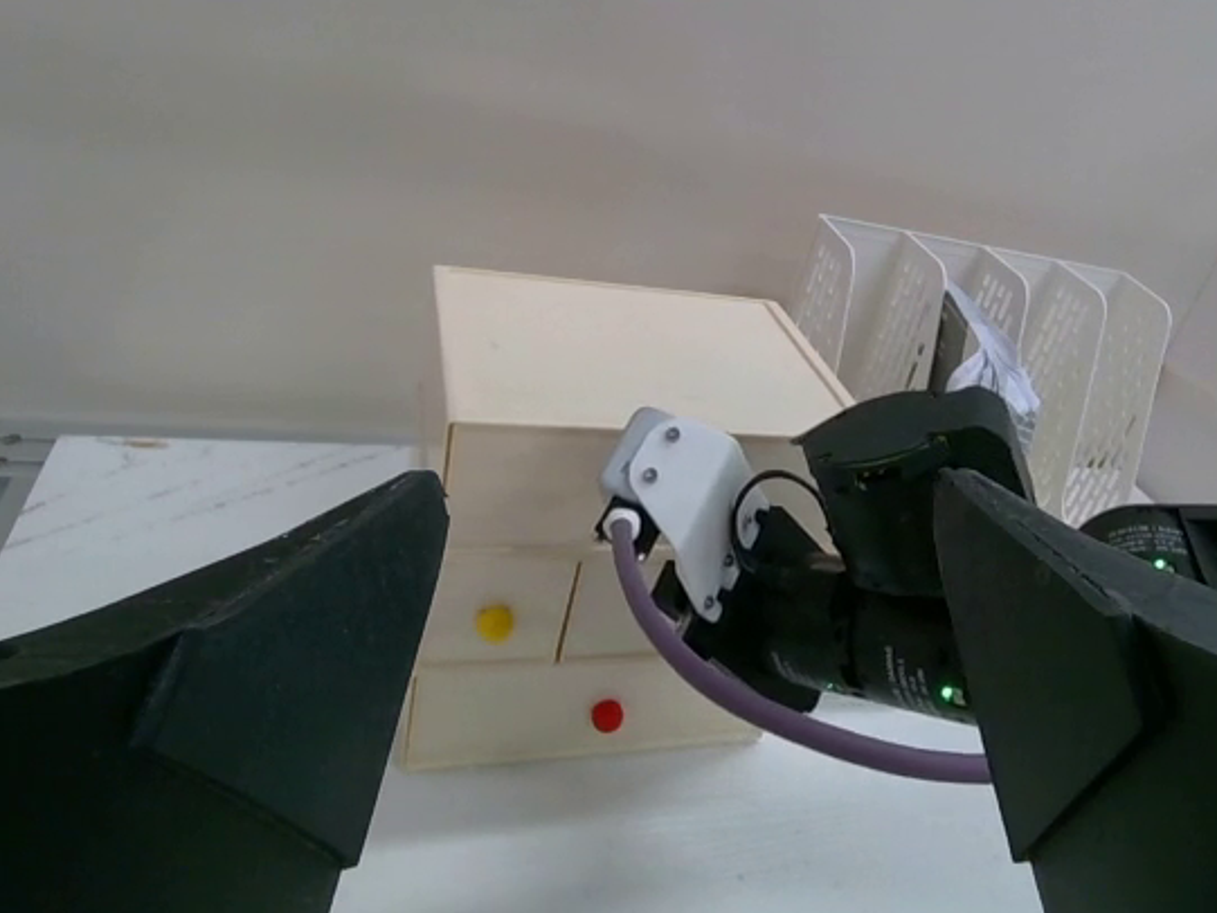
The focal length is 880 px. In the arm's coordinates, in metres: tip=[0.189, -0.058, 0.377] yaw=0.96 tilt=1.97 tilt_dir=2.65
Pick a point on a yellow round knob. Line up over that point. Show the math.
Yellow round knob: at (493, 621)
Spot straight below the gripper: below the picture
Error right in the picture ≈ -0.049 m
Error up in the picture ≈ 0.220 m
Picture right, in the arm's axes = (cos(yaw), sin(yaw)) = (cos(0.96), sin(0.96)) = (0.574, 0.819)
Picture up, in the arm's axes = (-sin(yaw), cos(yaw)) = (-0.819, 0.574)
Move = error right × picture right + error up × picture up = -0.049 × (0.574, 0.819) + 0.220 × (-0.819, 0.574) = (-0.208, 0.086) m
Goal = tip + move = (0.189, -0.058) + (-0.208, 0.086) = (-0.019, 0.028) m
Length of the move = √((-0.208)² + 0.086²) = 0.225 m
Already lined up (within 0.02 m)? 0.225 ≥ 0.02, so no
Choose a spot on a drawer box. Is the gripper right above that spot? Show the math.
Drawer box: at (534, 588)
Spot straight below the gripper: below the picture
Error right in the picture ≈ -0.032 m
Error up in the picture ≈ 0.231 m
Picture right, in the arm's axes = (cos(yaw), sin(yaw)) = (cos(0.96), sin(0.96)) = (0.574, 0.819)
Picture up, in the arm's axes = (-sin(yaw), cos(yaw)) = (-0.819, 0.574)
Move = error right × picture right + error up × picture up = -0.032 × (0.574, 0.819) + 0.231 × (-0.819, 0.574) = (-0.208, 0.106) m
Goal = tip + move = (0.189, -0.058) + (-0.208, 0.106) = (-0.019, 0.048) m
Length of the move = √((-0.208)² + 0.106²) = 0.233 m
Lined up (within 0.02 m)? 0.233 ≥ 0.02, so no
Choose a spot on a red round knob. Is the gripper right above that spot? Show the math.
Red round knob: at (608, 716)
Spot straight below the gripper: below the picture
Error right in the picture ≈ 0.023 m
Error up in the picture ≈ 0.247 m
Picture right, in the arm's axes = (cos(yaw), sin(yaw)) = (cos(0.96), sin(0.96)) = (0.574, 0.819)
Picture up, in the arm's axes = (-sin(yaw), cos(yaw)) = (-0.819, 0.574)
Move = error right × picture right + error up × picture up = 0.023 × (0.574, 0.819) + 0.247 × (-0.819, 0.574) = (-0.189, 0.161) m
Goal = tip + move = (0.189, -0.058) + (-0.189, 0.161) = (0.000, 0.103) m
Length of the move = √((-0.189)² + 0.161²) = 0.248 m
Lined up (within 0.02 m)? 0.248 ≥ 0.02, so no
